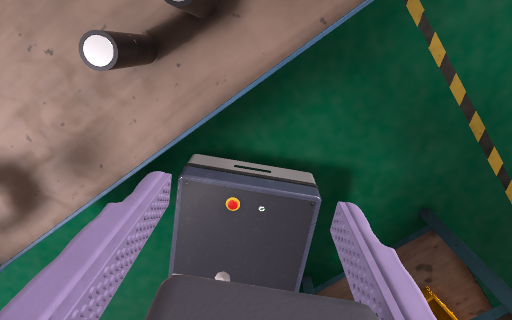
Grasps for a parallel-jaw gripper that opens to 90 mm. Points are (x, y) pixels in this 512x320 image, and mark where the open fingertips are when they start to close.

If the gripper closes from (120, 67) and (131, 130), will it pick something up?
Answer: No

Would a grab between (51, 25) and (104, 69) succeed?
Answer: No

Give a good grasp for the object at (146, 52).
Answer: [[112, 14], [122, 83]]

